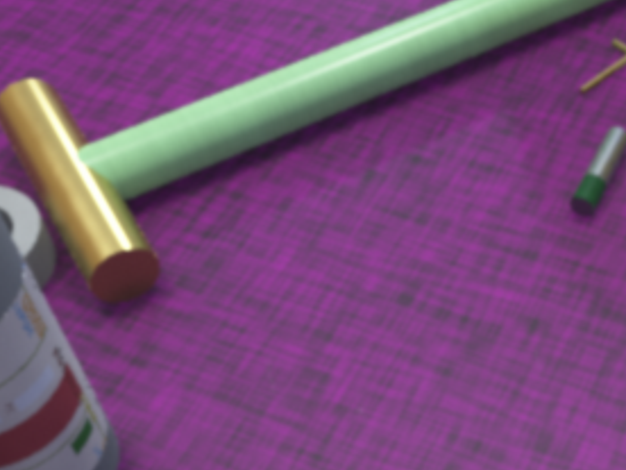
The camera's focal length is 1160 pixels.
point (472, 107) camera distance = 0.509 metres
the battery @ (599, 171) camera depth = 0.459 metres
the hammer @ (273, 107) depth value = 0.492 metres
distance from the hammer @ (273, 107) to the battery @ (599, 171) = 0.136 metres
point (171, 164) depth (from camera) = 0.485 metres
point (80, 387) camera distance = 0.380 metres
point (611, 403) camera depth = 0.397 metres
